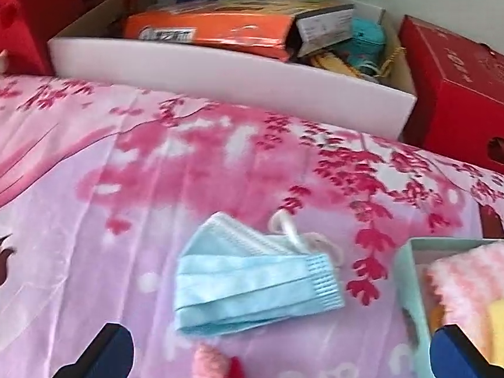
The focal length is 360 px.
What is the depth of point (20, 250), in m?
0.193
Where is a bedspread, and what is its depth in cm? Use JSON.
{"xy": [7, 218], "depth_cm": 20.4}
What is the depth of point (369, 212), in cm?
26.5
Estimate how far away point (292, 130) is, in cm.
31.1
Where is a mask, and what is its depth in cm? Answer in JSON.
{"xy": [240, 278], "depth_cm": 17.9}
